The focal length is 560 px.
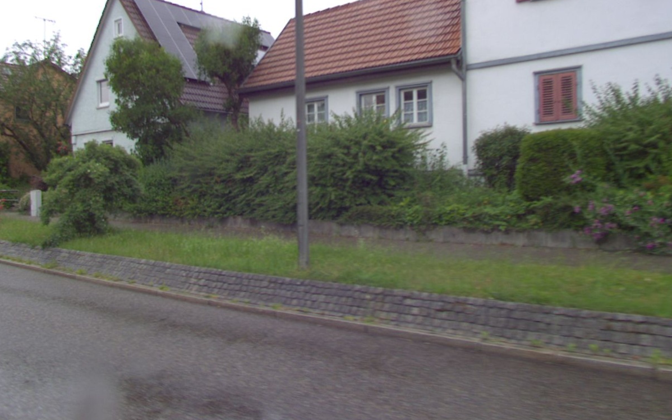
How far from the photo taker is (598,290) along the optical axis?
5.92 metres

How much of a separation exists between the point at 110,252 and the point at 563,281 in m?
7.16

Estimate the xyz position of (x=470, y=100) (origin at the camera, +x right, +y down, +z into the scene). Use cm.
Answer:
(310, -249, 1338)

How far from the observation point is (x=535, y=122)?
12.6 metres

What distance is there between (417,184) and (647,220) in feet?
12.7

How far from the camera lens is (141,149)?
17.1 meters

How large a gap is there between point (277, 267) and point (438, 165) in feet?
16.5

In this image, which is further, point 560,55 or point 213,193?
point 213,193

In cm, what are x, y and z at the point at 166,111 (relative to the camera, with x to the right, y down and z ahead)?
(-512, -290, 1636)

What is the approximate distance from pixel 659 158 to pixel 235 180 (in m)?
8.77

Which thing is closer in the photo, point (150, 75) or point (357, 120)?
point (357, 120)

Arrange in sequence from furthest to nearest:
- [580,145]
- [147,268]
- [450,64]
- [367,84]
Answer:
[367,84] → [450,64] → [580,145] → [147,268]

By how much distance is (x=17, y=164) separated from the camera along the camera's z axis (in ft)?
102

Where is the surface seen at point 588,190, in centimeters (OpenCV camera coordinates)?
(395, -31, 933)

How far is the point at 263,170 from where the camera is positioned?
13.0 metres

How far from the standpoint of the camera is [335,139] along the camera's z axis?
1235 centimetres

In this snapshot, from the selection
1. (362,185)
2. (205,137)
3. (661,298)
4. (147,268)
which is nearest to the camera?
(661,298)

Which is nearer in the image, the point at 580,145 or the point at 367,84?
the point at 580,145

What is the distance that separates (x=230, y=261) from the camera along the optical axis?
331 inches

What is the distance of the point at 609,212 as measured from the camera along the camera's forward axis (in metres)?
8.75

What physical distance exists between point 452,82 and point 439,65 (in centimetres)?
50

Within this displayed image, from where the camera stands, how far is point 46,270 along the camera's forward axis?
9618 millimetres

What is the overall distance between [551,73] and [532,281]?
752 cm
